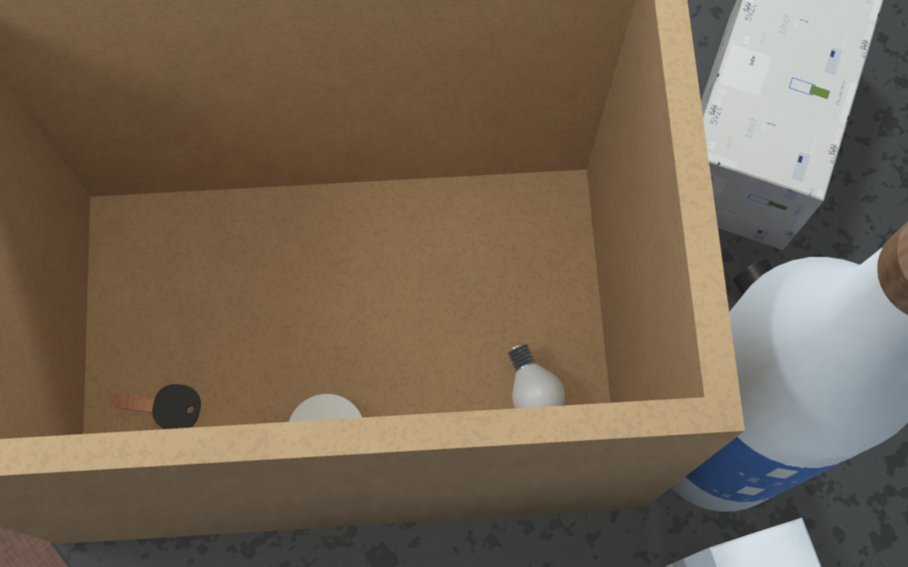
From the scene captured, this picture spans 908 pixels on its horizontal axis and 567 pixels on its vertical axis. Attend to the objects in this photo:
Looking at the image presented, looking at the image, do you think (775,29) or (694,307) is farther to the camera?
(775,29)

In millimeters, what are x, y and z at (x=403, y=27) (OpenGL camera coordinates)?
(-21, 108, -513)

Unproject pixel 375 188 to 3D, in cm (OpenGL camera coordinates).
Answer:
(-4.3, 5.2, -67.2)

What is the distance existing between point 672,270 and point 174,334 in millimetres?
299

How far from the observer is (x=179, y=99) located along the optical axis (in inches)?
22.19

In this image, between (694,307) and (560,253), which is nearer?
(694,307)

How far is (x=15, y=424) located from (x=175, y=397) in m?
0.114

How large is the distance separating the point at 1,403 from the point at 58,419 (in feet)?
0.259

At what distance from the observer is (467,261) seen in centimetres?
66.0

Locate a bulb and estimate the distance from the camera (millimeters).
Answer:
(533, 381), 614 millimeters

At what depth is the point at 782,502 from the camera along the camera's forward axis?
0.625 metres

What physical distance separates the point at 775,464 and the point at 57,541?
1.154 feet

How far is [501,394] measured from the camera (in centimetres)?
63.8

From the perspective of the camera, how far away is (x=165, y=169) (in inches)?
25.21

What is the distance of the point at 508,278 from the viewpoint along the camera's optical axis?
0.657m

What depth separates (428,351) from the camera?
2.115 feet

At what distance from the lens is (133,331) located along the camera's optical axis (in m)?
0.647
